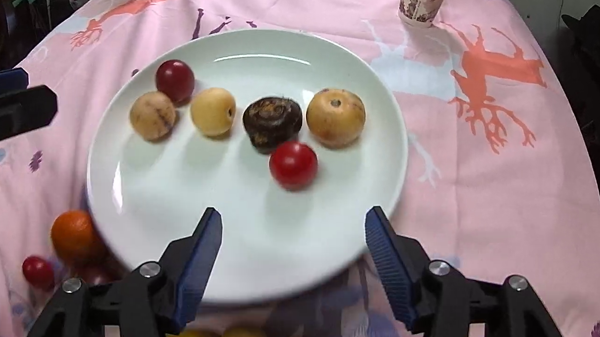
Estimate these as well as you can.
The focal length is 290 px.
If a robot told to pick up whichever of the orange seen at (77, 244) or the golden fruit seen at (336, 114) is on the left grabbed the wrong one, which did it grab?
the golden fruit
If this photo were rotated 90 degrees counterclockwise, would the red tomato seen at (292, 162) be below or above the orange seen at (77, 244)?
above
